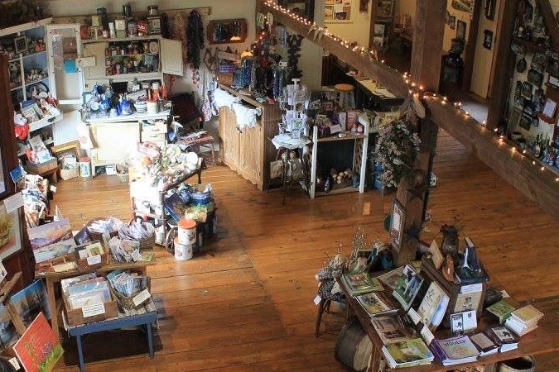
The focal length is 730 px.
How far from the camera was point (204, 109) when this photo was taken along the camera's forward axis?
1081 centimetres

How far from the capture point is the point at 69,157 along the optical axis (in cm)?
1003

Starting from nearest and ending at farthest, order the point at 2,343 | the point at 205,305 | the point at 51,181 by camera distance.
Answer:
the point at 2,343
the point at 205,305
the point at 51,181

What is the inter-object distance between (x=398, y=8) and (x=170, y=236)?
962 centimetres

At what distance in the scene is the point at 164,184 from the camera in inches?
338

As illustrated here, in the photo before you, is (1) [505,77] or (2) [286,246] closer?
(2) [286,246]

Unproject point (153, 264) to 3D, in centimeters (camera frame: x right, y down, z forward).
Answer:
(-123, 76, 711)

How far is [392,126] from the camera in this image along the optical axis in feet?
22.0

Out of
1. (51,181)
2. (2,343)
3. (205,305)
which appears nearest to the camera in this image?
(2,343)

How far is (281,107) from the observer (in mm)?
9487

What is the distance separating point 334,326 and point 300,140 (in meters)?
2.94

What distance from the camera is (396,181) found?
6.96m

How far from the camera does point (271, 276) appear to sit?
26.2 ft

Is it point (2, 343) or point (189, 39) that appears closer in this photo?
point (2, 343)

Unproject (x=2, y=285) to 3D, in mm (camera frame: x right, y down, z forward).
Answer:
(-2309, 833, 6024)

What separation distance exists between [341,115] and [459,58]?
4976mm

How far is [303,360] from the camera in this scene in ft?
22.0

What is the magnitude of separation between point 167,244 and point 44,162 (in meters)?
2.44

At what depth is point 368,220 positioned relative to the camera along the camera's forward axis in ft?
30.4

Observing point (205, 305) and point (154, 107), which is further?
point (154, 107)

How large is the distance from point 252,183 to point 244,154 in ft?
1.44

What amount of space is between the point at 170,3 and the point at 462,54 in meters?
6.19

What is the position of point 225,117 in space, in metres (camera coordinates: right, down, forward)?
(-0.78, -0.98, 10.52)
